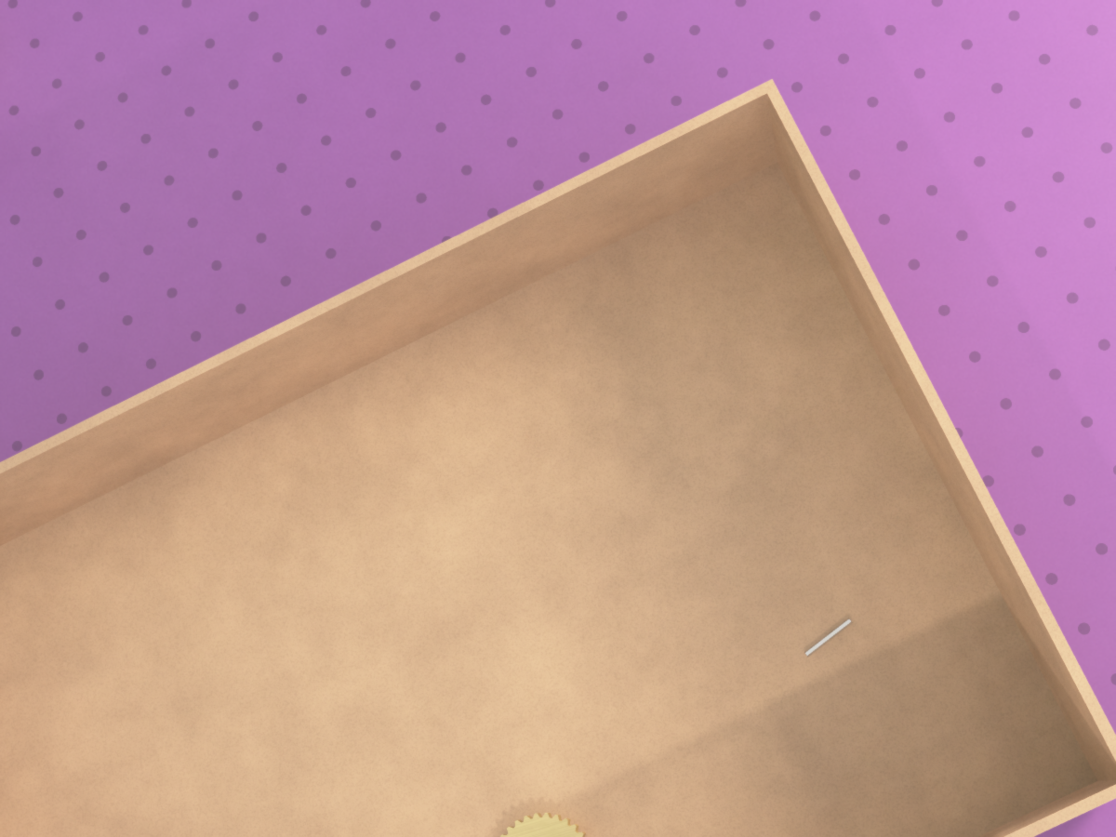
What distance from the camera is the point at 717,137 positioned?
106.0 centimetres

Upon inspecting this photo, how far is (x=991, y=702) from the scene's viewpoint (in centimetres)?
107.1

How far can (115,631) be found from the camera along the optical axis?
1154mm

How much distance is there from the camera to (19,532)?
1167mm

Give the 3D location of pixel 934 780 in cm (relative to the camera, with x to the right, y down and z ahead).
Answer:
(20.3, 19.6, 106.8)

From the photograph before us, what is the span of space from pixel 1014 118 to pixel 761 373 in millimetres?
206

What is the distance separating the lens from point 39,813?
44.93 inches

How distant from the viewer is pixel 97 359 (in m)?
1.19

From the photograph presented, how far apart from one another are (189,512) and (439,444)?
0.15m

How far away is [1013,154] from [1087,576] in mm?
243

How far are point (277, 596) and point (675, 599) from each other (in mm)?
231

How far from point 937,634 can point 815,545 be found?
83 mm

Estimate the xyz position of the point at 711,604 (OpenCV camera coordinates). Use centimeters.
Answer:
(8.6, 10.4, 110.4)

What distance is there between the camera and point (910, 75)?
114.5 centimetres

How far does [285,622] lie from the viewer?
114.0 centimetres

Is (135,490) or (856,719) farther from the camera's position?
(135,490)

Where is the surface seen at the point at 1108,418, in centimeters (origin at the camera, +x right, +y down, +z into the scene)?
(30.4, 0.0, 109.2)

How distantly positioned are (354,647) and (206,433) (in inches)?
5.97

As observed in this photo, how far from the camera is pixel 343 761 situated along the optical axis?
1120 mm

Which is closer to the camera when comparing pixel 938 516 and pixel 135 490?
pixel 938 516
